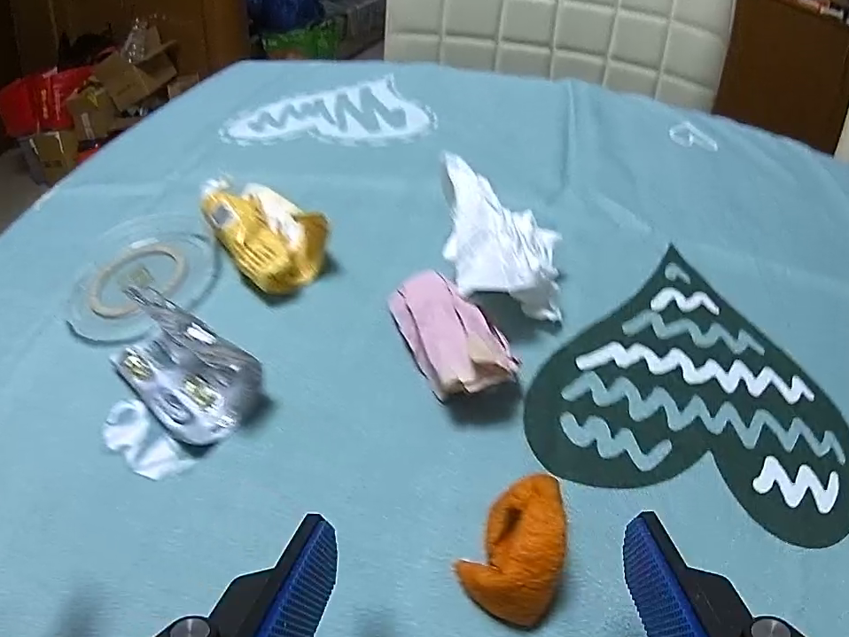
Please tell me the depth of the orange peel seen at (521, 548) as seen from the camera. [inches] 5.3
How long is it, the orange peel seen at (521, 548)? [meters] 0.039
